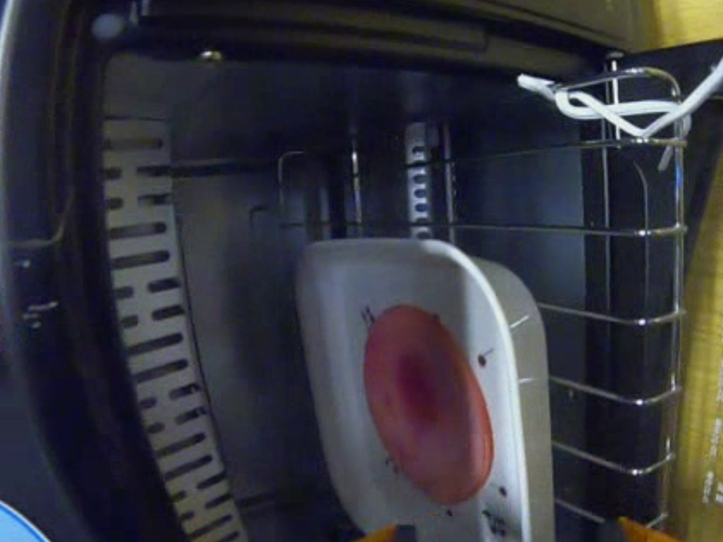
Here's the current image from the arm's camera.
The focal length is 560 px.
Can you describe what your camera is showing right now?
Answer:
A white dish holding a reddish-pink oval item is in a dark compartment with a wire rack and slotted metal strips.
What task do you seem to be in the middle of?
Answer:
Loading or unloading a dark compartment
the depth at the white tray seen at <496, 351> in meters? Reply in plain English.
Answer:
The distance between the lens and the white tray seen at <496, 351> is 0.147 metres.
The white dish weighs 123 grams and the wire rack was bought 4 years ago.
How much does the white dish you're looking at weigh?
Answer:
The white dish weighs 123 grams.
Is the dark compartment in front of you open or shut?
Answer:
Open
